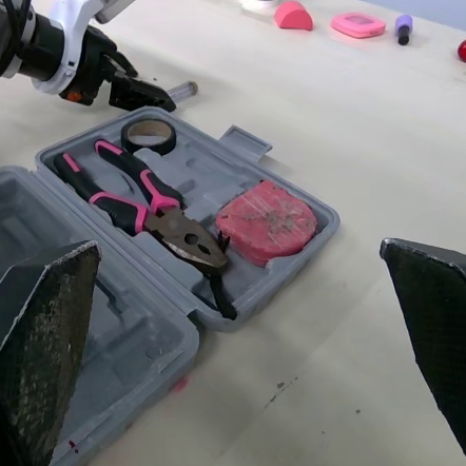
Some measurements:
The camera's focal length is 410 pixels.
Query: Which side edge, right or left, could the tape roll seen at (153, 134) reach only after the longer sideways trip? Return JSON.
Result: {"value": "right"}
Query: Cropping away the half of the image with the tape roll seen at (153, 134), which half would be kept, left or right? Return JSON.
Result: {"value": "right"}
